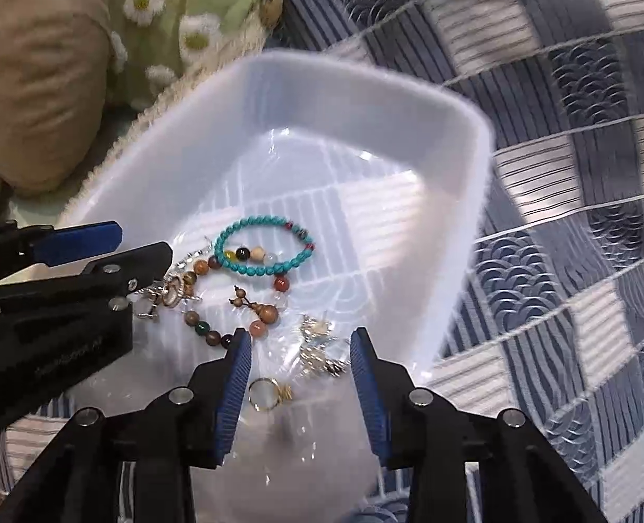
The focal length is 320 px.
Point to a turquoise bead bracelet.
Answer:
(266,246)

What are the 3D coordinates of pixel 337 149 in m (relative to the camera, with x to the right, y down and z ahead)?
(0.014, -0.096, 0.266)

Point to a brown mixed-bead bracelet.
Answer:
(247, 318)

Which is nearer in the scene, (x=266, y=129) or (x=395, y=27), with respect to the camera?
(x=395, y=27)

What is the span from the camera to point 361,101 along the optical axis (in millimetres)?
232

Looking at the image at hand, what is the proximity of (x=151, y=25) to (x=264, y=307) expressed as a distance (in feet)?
0.806

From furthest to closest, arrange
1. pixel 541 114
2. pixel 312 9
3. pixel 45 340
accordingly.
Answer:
pixel 312 9 → pixel 541 114 → pixel 45 340

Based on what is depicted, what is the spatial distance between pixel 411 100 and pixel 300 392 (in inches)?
8.37

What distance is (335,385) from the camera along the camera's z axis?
17.9 cm

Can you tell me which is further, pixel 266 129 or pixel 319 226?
pixel 266 129

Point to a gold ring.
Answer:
(266,392)

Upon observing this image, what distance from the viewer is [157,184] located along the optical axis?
198 millimetres

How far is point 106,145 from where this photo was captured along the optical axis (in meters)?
0.283

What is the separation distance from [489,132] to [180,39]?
242 mm

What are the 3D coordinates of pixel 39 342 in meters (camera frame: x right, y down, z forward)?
(-0.074, 0.023, 0.059)

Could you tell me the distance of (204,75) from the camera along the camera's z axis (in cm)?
21.5

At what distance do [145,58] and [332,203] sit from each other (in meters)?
0.215

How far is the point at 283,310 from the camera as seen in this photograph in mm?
200

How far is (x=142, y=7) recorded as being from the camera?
171 millimetres

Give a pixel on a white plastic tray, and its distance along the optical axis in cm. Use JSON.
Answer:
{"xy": [352, 87], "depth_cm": 22.7}

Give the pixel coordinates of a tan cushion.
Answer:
(38, 61)

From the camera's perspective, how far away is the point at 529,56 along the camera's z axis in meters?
0.177
